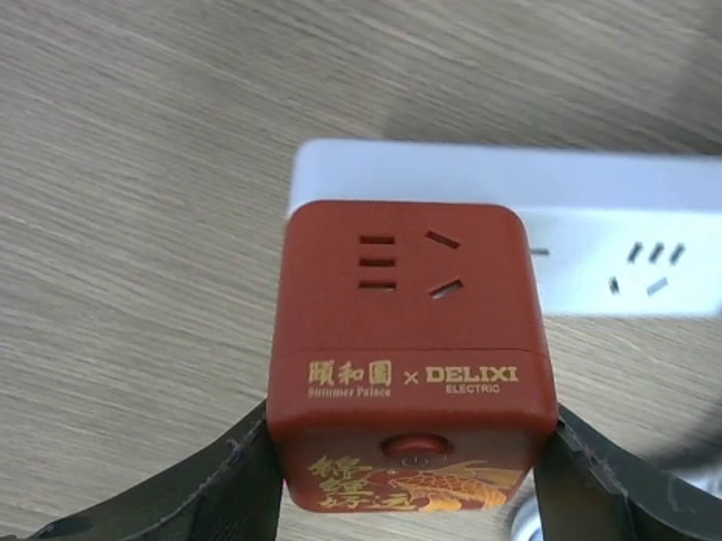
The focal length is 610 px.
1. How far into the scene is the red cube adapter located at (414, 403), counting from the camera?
111 mm
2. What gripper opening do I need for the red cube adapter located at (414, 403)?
53 mm
